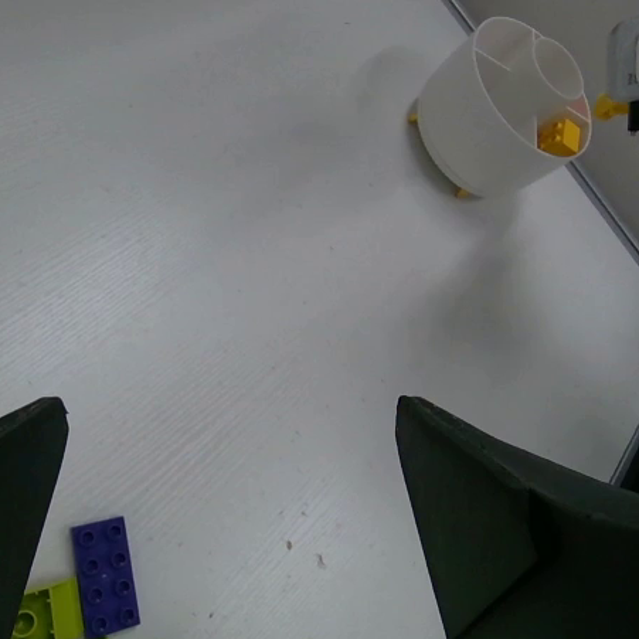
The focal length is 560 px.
(1) Does the lime green lego brick at pixel (48, 622) fall outside a 30 centimetres radius around the gripper's fingertips? Answer yes or no.
Solution: no
(2) With fingertips that can travel 50 centimetres in a straight line, would the gripper manage to reach the purple brick at pixel (98, 541)? Answer yes or no.
Solution: yes
